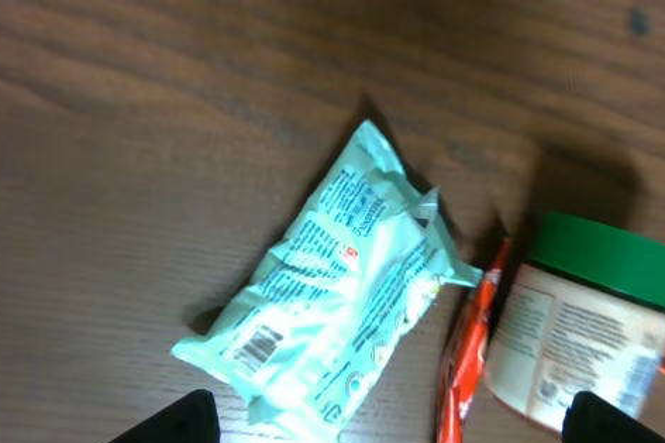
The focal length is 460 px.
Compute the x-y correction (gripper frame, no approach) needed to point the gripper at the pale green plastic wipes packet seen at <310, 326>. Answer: 0.032 m to the left, then 0.041 m down
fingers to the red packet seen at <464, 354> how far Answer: 0.120 m
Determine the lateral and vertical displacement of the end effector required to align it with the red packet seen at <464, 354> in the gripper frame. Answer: 0.036 m to the right, then 0.061 m down
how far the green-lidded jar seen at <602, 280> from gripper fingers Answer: 0.112 m
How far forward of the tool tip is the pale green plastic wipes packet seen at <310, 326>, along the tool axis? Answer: 0.090 m
